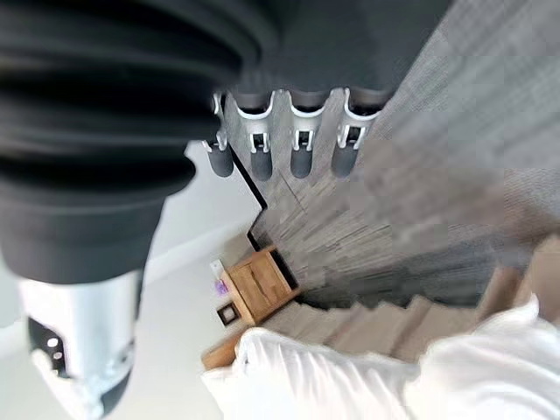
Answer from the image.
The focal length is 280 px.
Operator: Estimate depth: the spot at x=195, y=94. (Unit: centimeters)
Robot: Around 6.7cm.
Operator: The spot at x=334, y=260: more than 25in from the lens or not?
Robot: Yes.
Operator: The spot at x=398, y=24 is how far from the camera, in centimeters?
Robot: Around 7.0cm.
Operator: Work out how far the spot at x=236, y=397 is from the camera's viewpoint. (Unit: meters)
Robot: Around 1.184m.
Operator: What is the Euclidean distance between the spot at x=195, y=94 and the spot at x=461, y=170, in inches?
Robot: Around 30.2in.
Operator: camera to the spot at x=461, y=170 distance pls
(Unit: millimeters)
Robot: Around 658mm.
